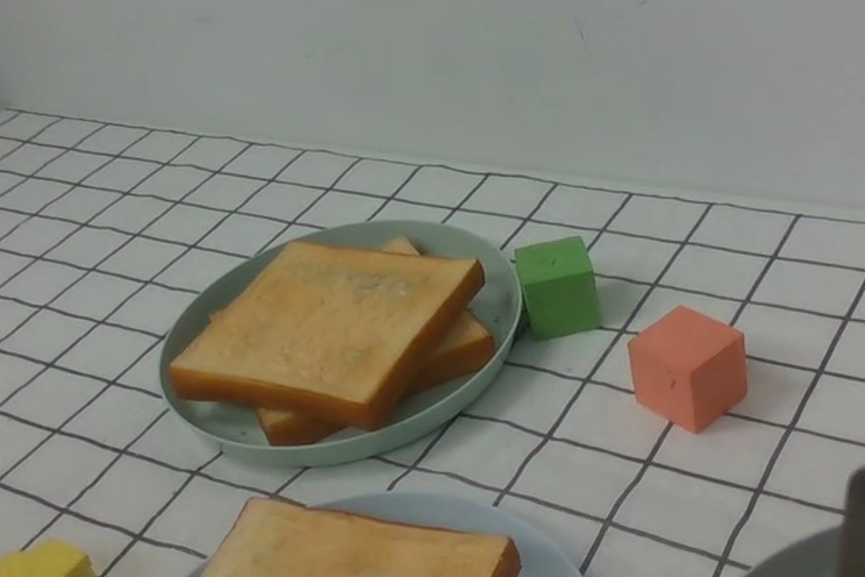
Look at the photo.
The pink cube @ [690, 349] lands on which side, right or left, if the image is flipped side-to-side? left
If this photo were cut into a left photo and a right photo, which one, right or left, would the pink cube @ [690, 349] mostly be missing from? left
